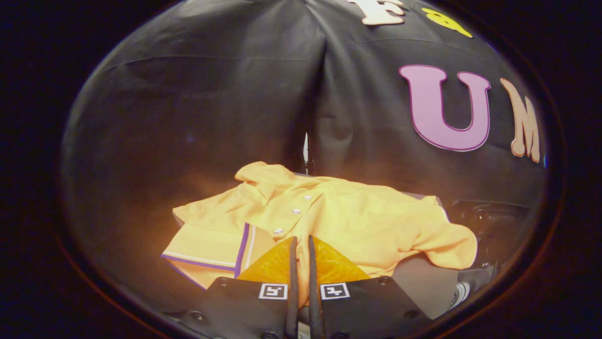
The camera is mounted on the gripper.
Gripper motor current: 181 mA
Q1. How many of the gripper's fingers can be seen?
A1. Two gripper fingers can be seen.

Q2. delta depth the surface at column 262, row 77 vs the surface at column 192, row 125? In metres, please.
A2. About 0.078 m.

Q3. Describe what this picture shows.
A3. A gripper faces a yellow shirt with striped trim lying in front of black fabric that has colourful letters on it.

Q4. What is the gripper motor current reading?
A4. The gripper motor current is 181 mA.

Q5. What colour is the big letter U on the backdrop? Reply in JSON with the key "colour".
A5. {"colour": "purple"}

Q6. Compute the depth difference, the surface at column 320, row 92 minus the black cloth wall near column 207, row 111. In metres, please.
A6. About 0.199 m.

